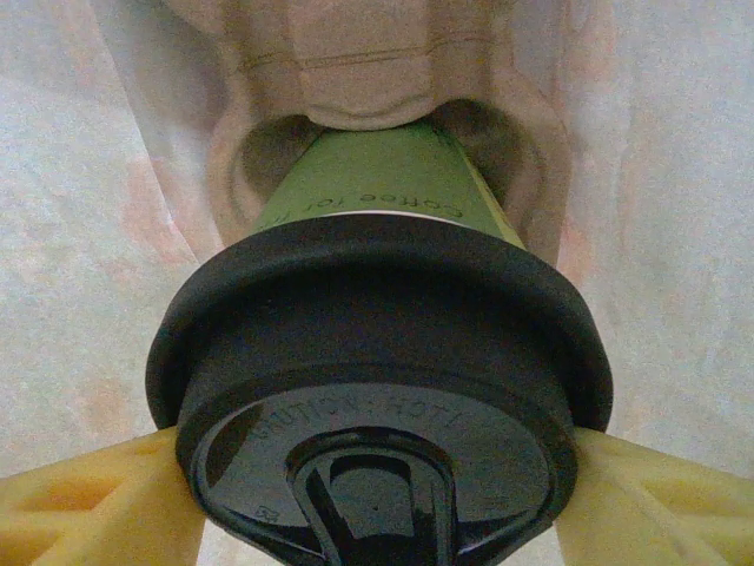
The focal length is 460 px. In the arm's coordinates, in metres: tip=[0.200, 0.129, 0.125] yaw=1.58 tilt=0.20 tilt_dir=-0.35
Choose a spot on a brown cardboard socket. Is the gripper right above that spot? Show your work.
Brown cardboard socket: pixel (377, 81)
Spot straight below the gripper: (381, 448)
Offset right in the picture ≈ -0.007 m
Offset up in the picture ≈ 0.053 m
Picture right, in the arm's axes = (cos(yaw), sin(yaw)) = (cos(1.58), sin(1.58)) = (-0.009, 1.000)
Picture up, in the arm's axes = (-sin(yaw), cos(yaw)) = (-1.000, -0.009)
Move = offset right · picture right + offset up · picture up = -0.007 · (-0.009, 1.000) + 0.053 · (-1.000, -0.009) = (-0.053, -0.007) m
Goal = tip + move = (0.200, 0.129) + (-0.053, -0.007) = (0.147, 0.122) m
Distance to move = √((-0.053)² + (-0.007)²) = 0.053 m
Lined up (within 0.02 m)? 0.053 ≥ 0.02, so no
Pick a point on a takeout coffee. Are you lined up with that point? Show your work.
Takeout coffee: pixel (377, 354)
Spot straight below the gripper: (381, 448)
Offset right in the picture ≈ 0.000 m
Offset up in the picture ≈ 0.038 m
Picture right, in the arm's axes = (cos(yaw), sin(yaw)) = (cos(1.58), sin(1.58)) = (-0.009, 1.000)
Picture up, in the arm's axes = (-sin(yaw), cos(yaw)) = (-1.000, -0.009)
Move = offset right · picture right + offset up · picture up = 0.000 · (-0.009, 1.000) + 0.038 · (-1.000, -0.009) = (-0.038, 0.000) m
Goal = tip + move = (0.200, 0.129) + (-0.038, 0.000) = (0.162, 0.129) m
Distance to move = √((-0.038)² + 0.000²) = 0.038 m
Lined up (within 0.02 m)? 0.038 ≥ 0.02, so no
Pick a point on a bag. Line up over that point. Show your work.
Bag: pixel (71, 178)
Spot straight below the gripper: (381, 448)
Offset right in the picture ≈ -0.121 m
Offset up in the picture ≈ 0.012 m
Picture right, in the arm's axes = (cos(yaw), sin(yaw)) = (cos(1.58), sin(1.58)) = (-0.009, 1.000)
Picture up, in the arm's axes = (-sin(yaw), cos(yaw)) = (-1.000, -0.009)
Move = offset right · picture right + offset up · picture up = -0.121 · (-0.009, 1.000) + 0.012 · (-1.000, -0.009) = (-0.011, -0.121) m
Goal = tip + move = (0.200, 0.129) + (-0.011, -0.121) = (0.189, 0.008) m
Distance to move = √((-0.011)² + (-0.121)²) = 0.121 m
Lined up already (within 0.02 m)? 0.121 ≥ 0.02, so no
